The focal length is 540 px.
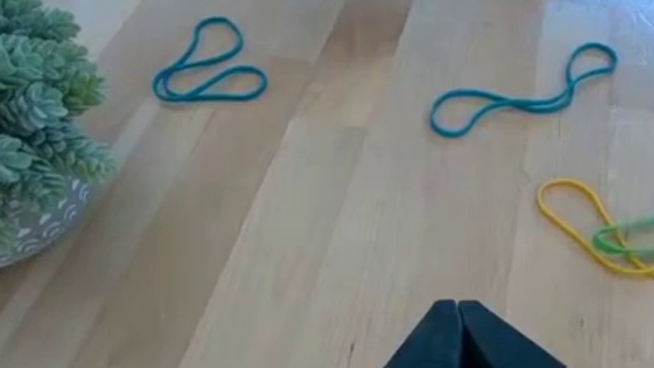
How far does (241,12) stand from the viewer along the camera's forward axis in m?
0.398

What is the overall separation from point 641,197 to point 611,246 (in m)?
0.041

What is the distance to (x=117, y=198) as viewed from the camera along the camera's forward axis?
1.000 feet

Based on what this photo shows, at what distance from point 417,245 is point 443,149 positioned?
0.220 feet

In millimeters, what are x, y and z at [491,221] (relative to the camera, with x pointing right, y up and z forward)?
(88, -20, 278)

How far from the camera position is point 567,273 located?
256mm

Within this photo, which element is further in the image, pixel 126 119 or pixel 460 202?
pixel 126 119

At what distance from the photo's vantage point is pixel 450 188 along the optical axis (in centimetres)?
29.3

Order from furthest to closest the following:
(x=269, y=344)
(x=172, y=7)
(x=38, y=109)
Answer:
(x=172, y=7), (x=269, y=344), (x=38, y=109)

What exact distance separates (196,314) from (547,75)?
0.259 metres

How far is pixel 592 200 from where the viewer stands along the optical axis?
281 millimetres

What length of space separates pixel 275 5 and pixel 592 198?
25.6 cm

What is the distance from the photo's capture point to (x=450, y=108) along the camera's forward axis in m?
0.329

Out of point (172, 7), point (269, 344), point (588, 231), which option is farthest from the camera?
point (172, 7)

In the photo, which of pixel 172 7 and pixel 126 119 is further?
pixel 172 7

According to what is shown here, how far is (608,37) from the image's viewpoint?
0.360 meters

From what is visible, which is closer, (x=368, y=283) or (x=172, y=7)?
(x=368, y=283)

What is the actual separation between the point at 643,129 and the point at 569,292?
0.128 metres

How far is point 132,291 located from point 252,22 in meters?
0.209

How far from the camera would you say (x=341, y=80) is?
0.351m

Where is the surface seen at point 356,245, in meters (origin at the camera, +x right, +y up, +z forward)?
(0.016, -0.032, 0.276)

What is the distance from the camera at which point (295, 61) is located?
36.3 centimetres

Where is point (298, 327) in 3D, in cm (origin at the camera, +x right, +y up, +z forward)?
(-1.3, -6.8, 25.1)
